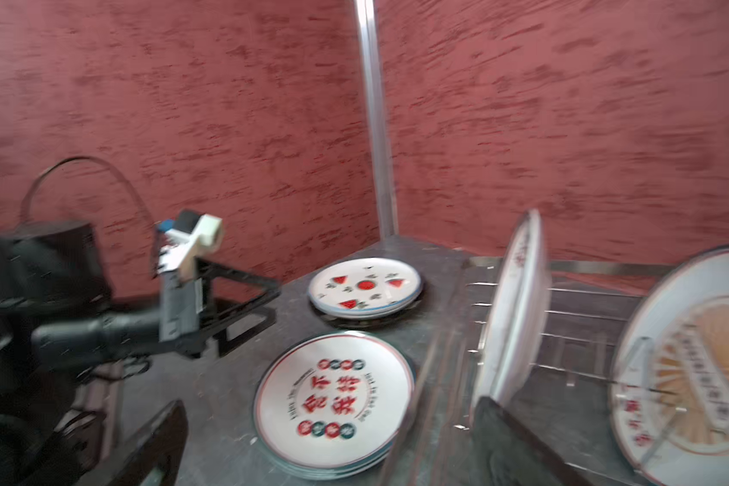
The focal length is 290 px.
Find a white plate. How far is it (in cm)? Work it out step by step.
Pixel: (332, 399)
Opposite edges: (302, 467), (360, 332)
Size in the image = sqrt((360 - 302)**2 + (467 - 332)**2) = 147 px
True size ~ 18.4 cm
Distance = focal length * true size / size in the image = 290 * 18.4 / 147 = 36.3 cm
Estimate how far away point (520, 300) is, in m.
0.191
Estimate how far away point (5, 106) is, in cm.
44.9
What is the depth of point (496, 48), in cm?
51.3
